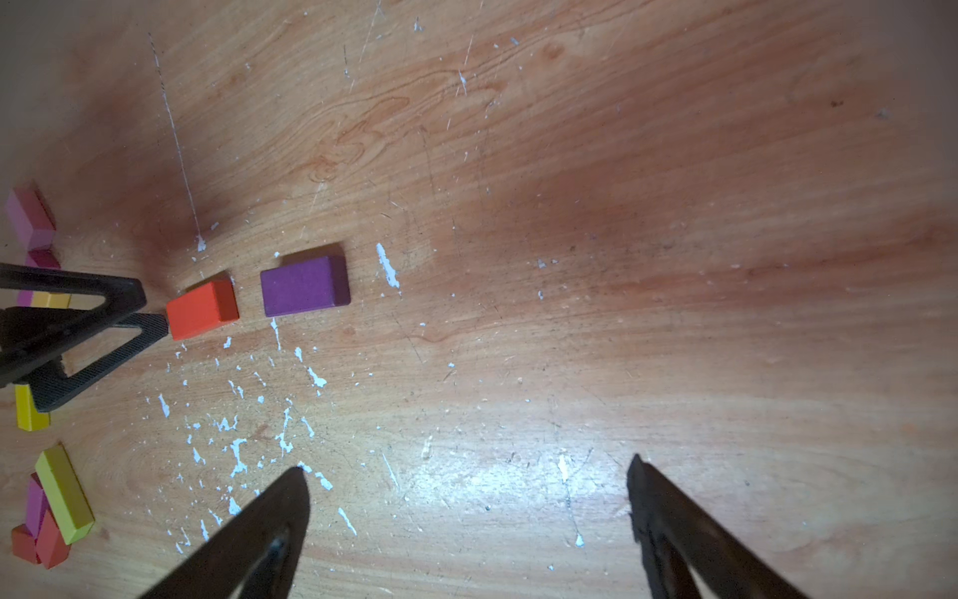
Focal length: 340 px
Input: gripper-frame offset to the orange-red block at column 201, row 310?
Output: 20.0 cm left / 3.4 cm down / 15.3 cm forward
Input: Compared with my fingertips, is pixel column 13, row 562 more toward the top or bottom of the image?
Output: Bottom
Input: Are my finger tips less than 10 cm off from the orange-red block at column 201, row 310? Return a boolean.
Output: False
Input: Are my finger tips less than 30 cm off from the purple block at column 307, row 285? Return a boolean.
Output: True
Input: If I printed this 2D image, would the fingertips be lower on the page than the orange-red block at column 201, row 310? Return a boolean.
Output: True
